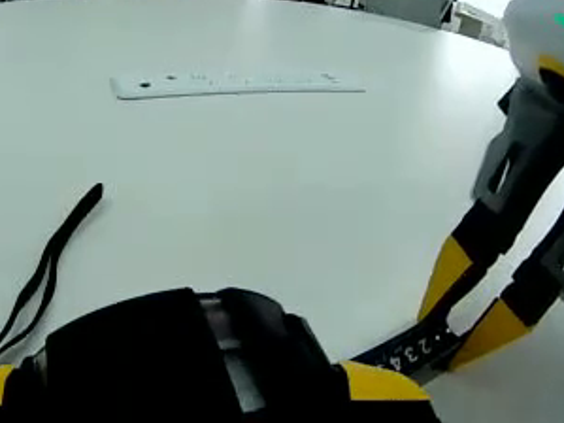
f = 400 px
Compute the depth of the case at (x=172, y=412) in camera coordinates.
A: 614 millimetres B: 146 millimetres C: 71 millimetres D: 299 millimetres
C
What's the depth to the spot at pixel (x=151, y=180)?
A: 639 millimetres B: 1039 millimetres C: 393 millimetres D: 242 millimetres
D
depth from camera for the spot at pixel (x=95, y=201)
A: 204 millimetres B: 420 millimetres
A
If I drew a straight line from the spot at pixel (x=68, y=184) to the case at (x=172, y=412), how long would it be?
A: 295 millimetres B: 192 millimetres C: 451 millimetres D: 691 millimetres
B
